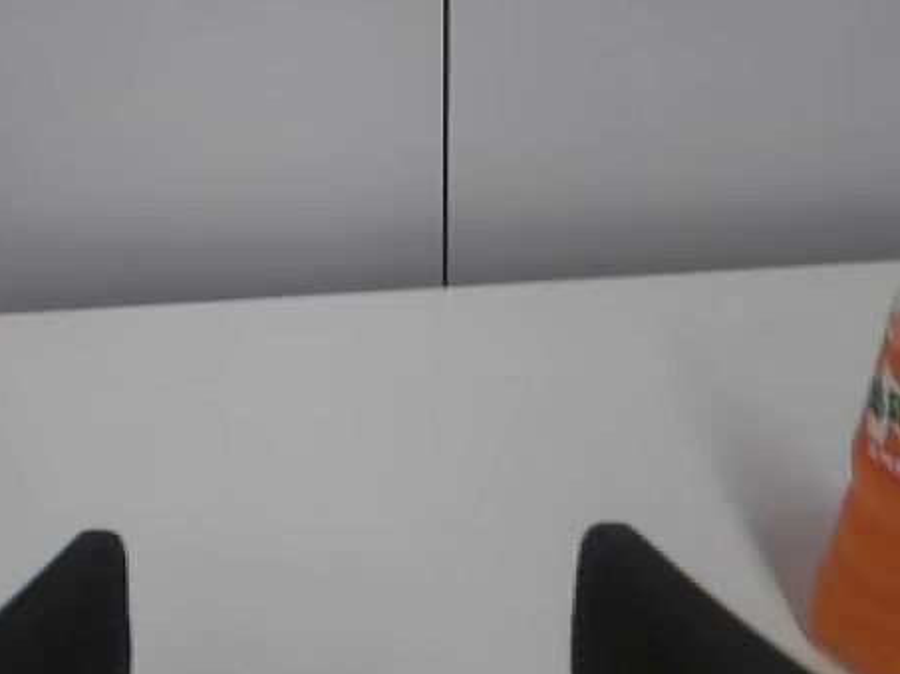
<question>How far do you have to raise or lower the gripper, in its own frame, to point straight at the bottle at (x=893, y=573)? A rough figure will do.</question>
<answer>0.18 m down</answer>
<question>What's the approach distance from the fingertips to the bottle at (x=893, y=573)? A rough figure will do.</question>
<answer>0.25 m</answer>
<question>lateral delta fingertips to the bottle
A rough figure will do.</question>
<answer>0.23 m to the right</answer>
